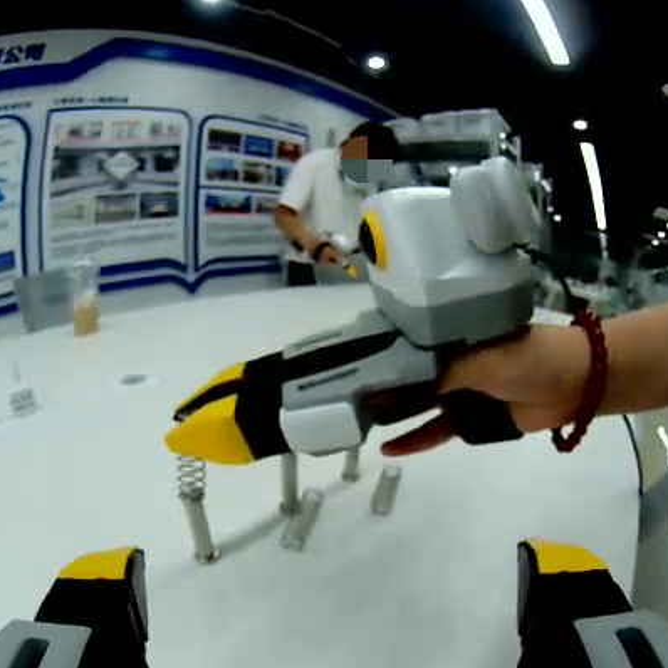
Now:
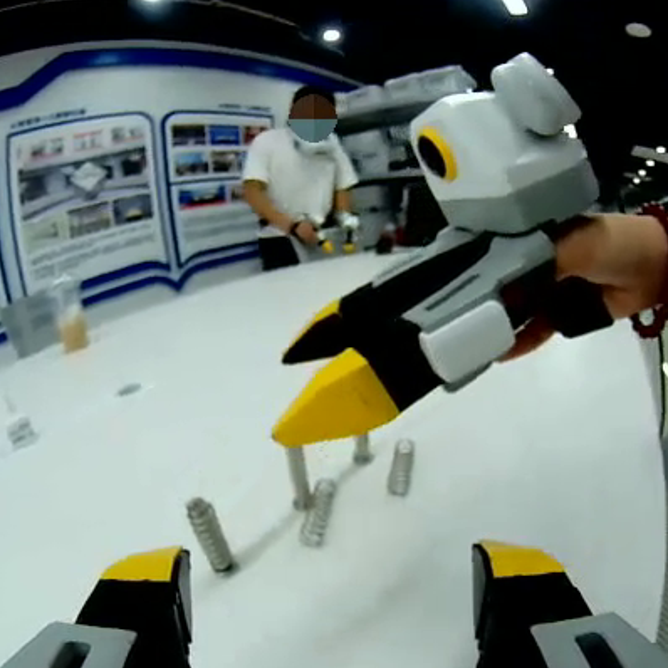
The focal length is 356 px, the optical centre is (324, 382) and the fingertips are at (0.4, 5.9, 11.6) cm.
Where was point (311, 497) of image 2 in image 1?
[297, 504]
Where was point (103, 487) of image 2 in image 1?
[96, 468]
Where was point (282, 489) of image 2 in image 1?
[272, 491]
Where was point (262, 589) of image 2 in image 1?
[242, 583]
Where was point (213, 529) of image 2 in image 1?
[200, 518]
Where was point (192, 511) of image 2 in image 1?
[187, 495]
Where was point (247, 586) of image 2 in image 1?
[227, 578]
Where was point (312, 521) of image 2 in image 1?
[295, 526]
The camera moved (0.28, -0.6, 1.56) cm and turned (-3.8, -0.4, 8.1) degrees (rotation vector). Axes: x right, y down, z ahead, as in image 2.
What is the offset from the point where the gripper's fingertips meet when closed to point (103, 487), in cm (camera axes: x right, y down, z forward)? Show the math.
In image 1: (96, 468)
Lens distortion: too large to triangulate
Depth by eye ≈ 26.7 cm
Right of the camera ≈ -20.0 cm
Down from the camera ≈ 9.5 cm
From the fingertips = (right, down, depth) - fingertips = (-20.0, 9.5, 26.7) - (0.4, 5.9, 11.6) = (-20.4, 3.6, 15.1) cm
Between the fingers? no
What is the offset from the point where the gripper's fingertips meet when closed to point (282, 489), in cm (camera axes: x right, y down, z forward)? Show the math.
In image 1: (272, 491)
Lens distortion: too large to triangulate
Depth by eye ≈ 26.0 cm
Right of the camera ≈ -3.2 cm
Down from the camera ≈ 8.1 cm
From the fingertips = (right, down, depth) - fingertips = (-3.2, 8.1, 26.0) - (0.4, 5.9, 11.6) = (-3.6, 2.2, 14.4) cm
Between the fingers? no
